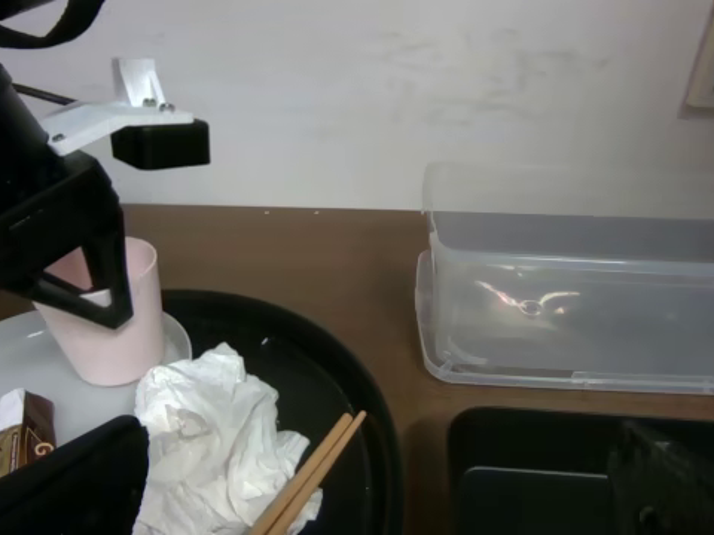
### Suppose someone pokes the pink cup @ (113, 355) so it slides right in the picture; does it go away from the centre or toward the centre of the frame?
Toward the centre

### Which way should the plate @ (8, 357) slide to reach the farther side edge of the photo, left or right?
Right

